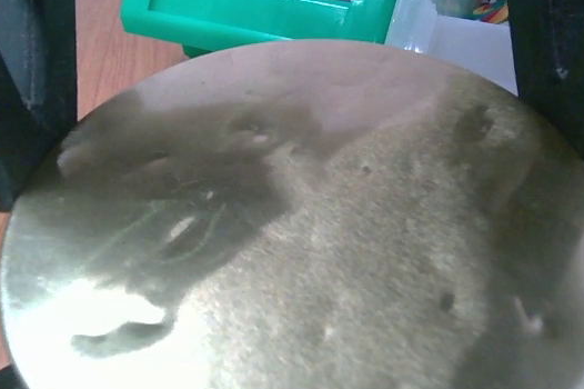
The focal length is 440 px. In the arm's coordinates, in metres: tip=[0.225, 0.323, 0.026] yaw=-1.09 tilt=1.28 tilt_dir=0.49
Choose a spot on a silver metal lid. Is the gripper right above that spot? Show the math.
Silver metal lid: at (315, 248)
Spot straight below the gripper: (309, 345)
Error right in the picture: about 0.003 m
Error up in the picture: about -0.010 m, after correcting for the viewing angle (in raw pixels, the point is above the landing spot)
Picture right, in the arm's axes = (cos(yaw), sin(yaw)) = (cos(-1.09), sin(-1.09)) = (0.462, -0.887)
Picture up, in the arm's axes = (-sin(yaw), cos(yaw)) = (0.887, 0.462)
Move = error right * picture right + error up * picture up = 0.003 * (0.462, -0.887) + (-0.010) * (0.887, 0.462) = (-0.007, -0.007) m
New position = tip + move = (0.225, 0.323) + (-0.007, -0.007) = (0.218, 0.316) m
Distance to move = sqrt((-0.007)^2 + (-0.007)^2) = 0.010 m
Lined up (within 0.02 m)? 0.010 < 0.02, so yes
